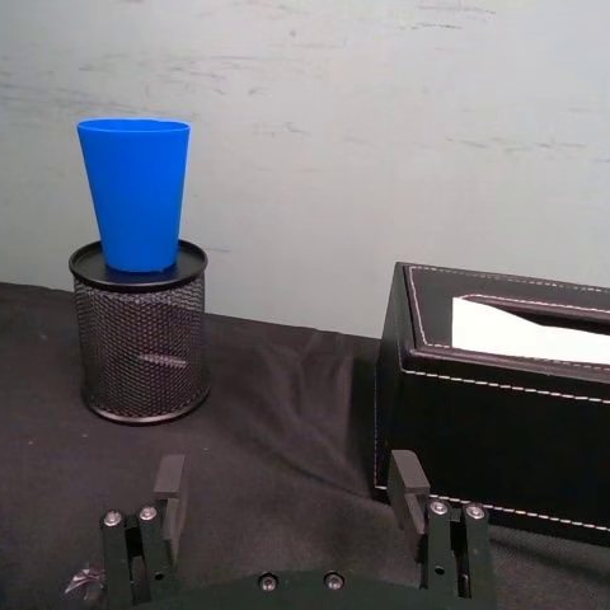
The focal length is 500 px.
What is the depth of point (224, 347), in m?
0.405
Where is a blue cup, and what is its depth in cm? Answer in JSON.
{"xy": [134, 158], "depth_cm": 25.9}
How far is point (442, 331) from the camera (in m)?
0.247
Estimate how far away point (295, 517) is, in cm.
25.7
